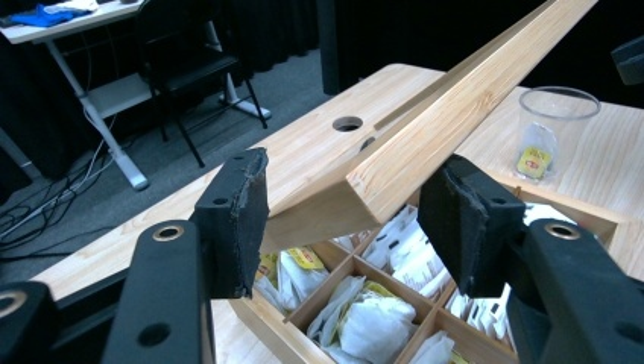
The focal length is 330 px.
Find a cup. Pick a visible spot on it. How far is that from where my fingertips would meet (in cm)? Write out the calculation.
Where the fingertips would meet: pixel (336, 167), depth ≈ 10.8 cm
Cup: pixel (546, 131), depth ≈ 33.0 cm
Ahead = object depth − fingertip depth = 33.0 − 10.8 = 22.2 cm
Right of the fingertips ≈ 22.1 cm
Down from the fingertips ≈ -4.7 cm
Straight-line distance = √(ahead² + right² + down²) = √(22.2² + 22.1² + (-4.7)²) = 31.7 cm
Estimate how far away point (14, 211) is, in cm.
158.5
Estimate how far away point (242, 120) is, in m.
2.04
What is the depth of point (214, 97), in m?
2.34
